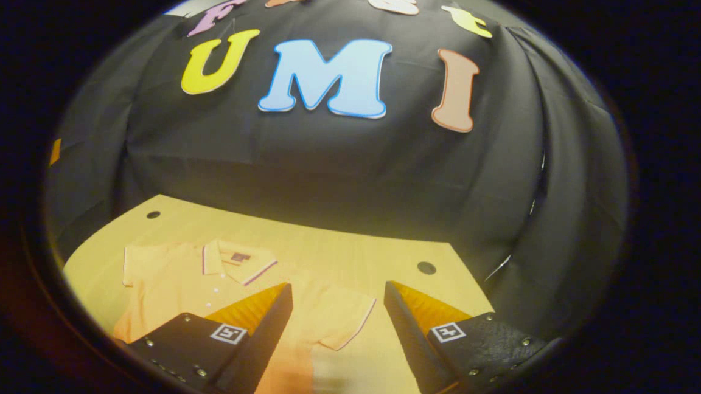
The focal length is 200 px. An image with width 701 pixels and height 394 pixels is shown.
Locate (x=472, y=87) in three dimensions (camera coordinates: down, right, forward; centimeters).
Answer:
(-37.3, 37.1, 40.5)

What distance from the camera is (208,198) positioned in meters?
0.519

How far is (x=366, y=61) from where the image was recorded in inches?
16.05

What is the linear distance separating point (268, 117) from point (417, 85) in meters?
0.417

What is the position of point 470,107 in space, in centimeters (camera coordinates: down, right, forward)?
(-29.5, 35.1, 42.8)

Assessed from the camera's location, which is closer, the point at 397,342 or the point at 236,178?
the point at 397,342

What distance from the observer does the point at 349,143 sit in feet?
1.574

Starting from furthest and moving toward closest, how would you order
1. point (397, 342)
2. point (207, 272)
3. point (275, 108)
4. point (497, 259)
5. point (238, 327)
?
1. point (497, 259)
2. point (275, 108)
3. point (207, 272)
4. point (397, 342)
5. point (238, 327)

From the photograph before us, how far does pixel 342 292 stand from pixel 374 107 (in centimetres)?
48.9

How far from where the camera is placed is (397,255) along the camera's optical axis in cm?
47.1

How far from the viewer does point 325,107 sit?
0.450m

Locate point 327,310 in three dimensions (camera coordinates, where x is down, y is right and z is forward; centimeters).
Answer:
(22.4, -3.8, 28.4)

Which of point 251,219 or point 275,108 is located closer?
point 275,108

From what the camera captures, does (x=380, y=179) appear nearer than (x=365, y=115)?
No

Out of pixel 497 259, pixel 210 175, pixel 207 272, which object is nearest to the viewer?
pixel 207 272

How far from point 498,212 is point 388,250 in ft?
1.374

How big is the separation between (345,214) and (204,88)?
0.678 m

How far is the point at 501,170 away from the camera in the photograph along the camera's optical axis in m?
0.476

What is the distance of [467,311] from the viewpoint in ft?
0.952

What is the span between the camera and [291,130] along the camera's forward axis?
467mm

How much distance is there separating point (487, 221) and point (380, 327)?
517mm

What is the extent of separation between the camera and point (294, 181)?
0.512 m

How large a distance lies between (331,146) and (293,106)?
0.539ft
